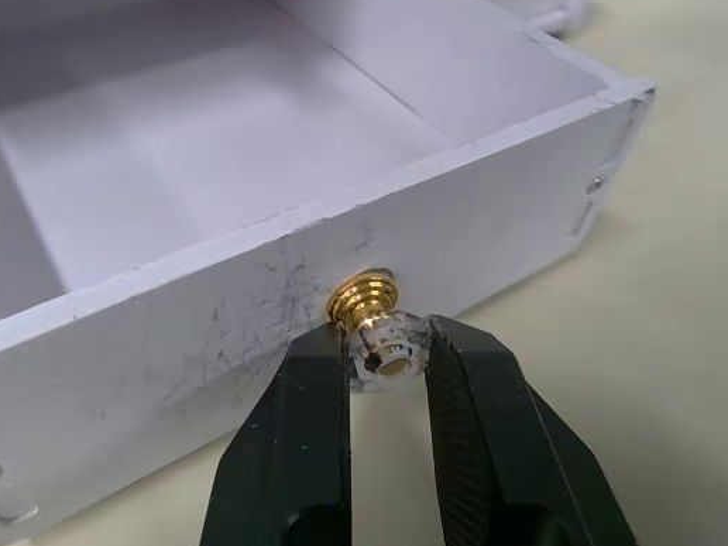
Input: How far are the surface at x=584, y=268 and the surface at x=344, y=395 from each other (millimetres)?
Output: Around 100 millimetres
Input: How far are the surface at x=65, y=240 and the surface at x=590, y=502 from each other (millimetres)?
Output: Around 133 millimetres
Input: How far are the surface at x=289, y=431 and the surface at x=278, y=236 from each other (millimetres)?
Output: Around 27 millimetres
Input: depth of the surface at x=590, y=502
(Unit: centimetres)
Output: Around 5.9 centimetres
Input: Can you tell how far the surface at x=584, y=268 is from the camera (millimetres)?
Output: Around 150 millimetres
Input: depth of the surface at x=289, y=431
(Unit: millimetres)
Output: Around 66 millimetres
